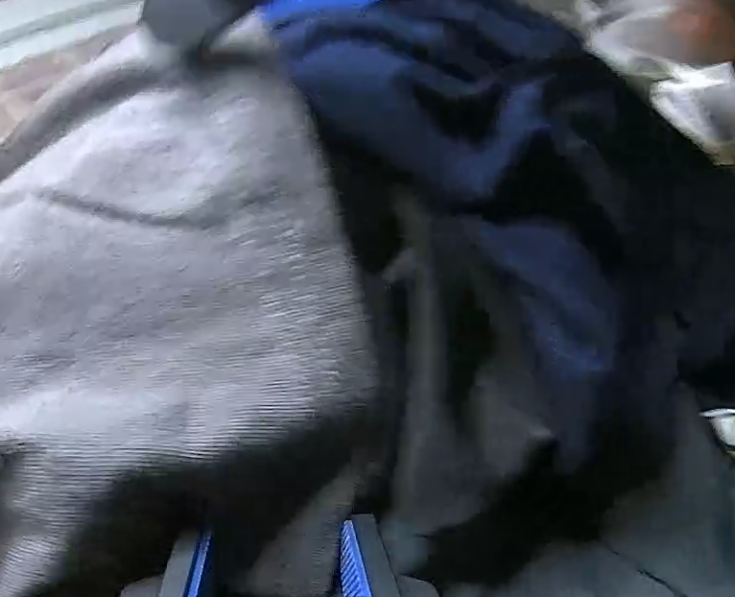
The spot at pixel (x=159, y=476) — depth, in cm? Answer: approx. 9.2 centimetres
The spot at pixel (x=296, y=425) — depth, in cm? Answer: approx. 10.0 centimetres
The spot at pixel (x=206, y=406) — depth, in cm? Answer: approx. 9.7 centimetres
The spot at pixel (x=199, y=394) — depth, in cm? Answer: approx. 9.8 centimetres
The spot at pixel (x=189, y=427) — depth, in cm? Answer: approx. 9.4 centimetres
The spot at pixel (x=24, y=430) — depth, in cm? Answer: approx. 8.8 centimetres
